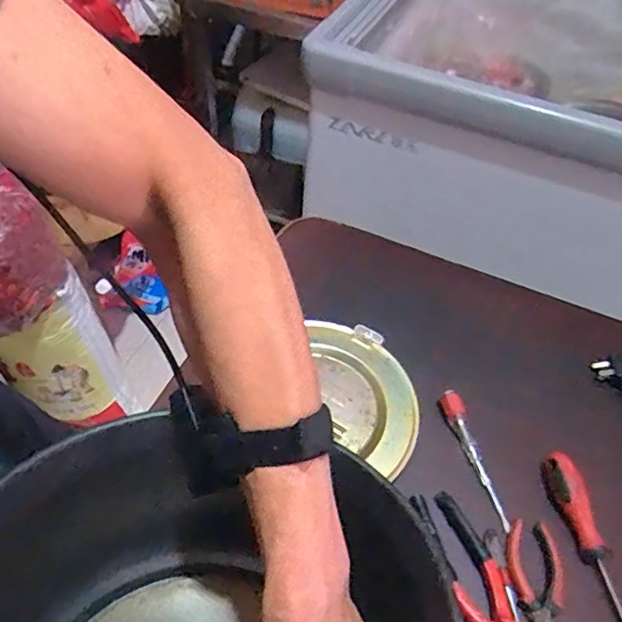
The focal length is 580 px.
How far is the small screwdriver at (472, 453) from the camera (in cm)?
63.1
